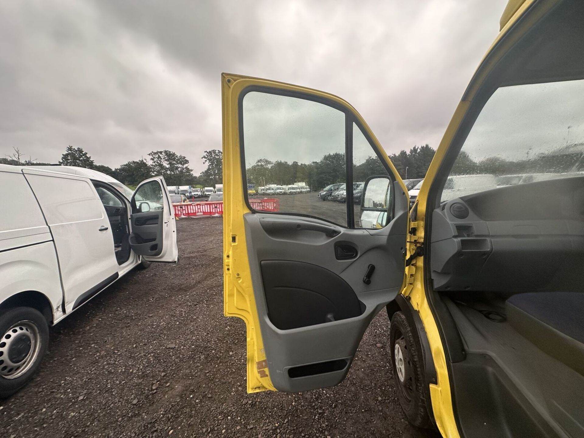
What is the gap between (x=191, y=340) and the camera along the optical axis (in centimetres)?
264

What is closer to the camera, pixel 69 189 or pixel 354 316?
pixel 354 316

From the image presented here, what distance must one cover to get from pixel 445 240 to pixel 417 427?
1499 mm

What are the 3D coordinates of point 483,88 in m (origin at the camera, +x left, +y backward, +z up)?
(-1.14, -1.24, 0.78)

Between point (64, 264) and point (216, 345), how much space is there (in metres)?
2.05

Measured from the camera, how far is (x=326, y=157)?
5.07 ft

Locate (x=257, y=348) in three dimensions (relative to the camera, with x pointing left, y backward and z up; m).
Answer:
(0.24, -1.47, -0.91)

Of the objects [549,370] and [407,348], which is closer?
[549,370]

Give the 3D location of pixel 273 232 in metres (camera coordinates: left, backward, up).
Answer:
(0.13, -1.43, -0.10)

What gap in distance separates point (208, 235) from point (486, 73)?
8594 millimetres

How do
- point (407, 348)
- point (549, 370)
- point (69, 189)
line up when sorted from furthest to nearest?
point (69, 189), point (407, 348), point (549, 370)

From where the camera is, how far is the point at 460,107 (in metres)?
1.33

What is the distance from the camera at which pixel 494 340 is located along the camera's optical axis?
4.35 feet

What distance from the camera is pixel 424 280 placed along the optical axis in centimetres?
156

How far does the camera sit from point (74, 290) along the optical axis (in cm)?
257

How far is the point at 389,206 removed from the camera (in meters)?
1.60

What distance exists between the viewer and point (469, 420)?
1177 mm

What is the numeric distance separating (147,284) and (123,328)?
1.45 metres

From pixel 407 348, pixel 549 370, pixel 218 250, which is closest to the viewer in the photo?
pixel 549 370

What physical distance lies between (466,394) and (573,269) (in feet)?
4.25

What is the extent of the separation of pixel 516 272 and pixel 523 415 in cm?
97

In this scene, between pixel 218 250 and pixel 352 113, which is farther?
pixel 218 250

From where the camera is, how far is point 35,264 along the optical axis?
215cm
